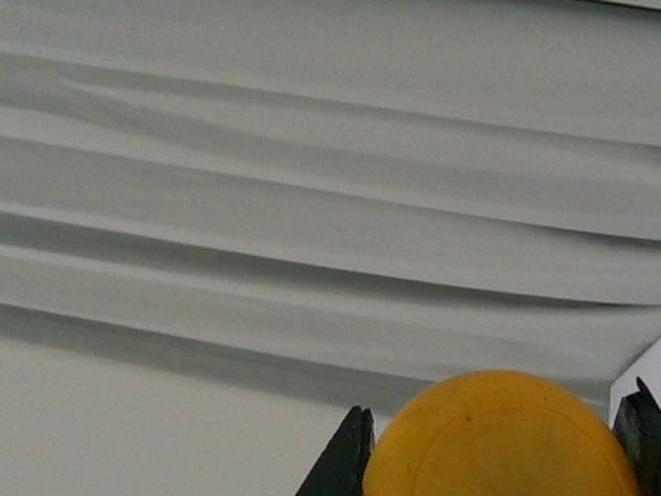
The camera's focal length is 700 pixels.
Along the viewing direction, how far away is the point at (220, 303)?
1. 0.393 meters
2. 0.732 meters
2. 0.732 meters
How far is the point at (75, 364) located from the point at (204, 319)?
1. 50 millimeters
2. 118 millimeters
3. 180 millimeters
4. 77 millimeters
3. 180 millimeters
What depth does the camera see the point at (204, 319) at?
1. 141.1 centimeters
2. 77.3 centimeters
2. 77.3 centimeters
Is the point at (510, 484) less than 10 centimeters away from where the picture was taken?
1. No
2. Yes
2. Yes
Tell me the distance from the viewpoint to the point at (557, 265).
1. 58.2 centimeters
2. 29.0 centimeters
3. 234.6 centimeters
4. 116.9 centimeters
1. 58.2 centimeters
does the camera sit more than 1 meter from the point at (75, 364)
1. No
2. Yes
1. No
